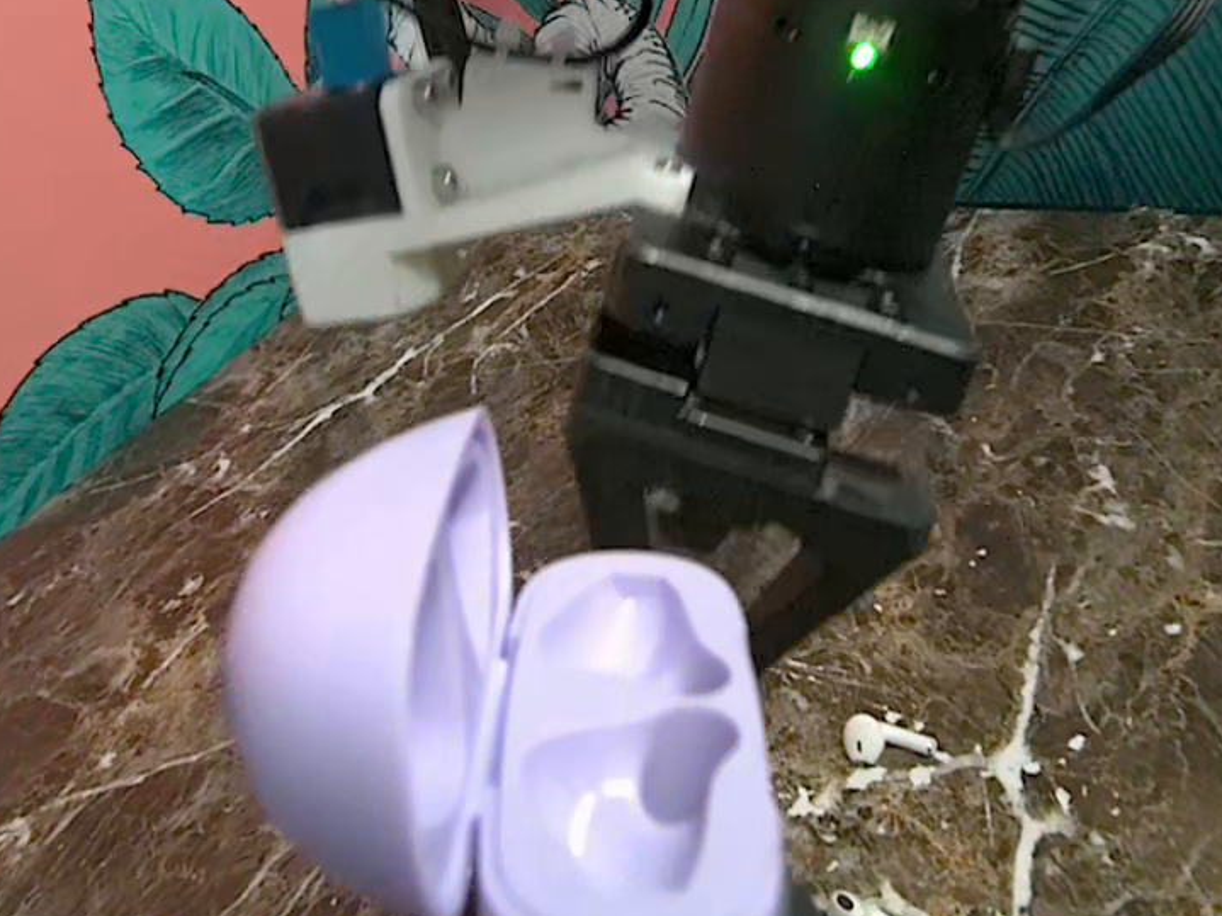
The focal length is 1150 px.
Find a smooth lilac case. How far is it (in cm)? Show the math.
Pixel: (401, 777)
Opposite edges: (400, 912), (746, 640)
Size in the image = √((746 − 400)² + (912 − 640)²) = 440 px
True size ≈ 2.8 cm
Depth = focal length × true size / size in the image = 1150 × 2.8 / 440 = 7.3 cm
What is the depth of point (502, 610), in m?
0.089
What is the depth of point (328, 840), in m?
0.075
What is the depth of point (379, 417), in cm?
72.3
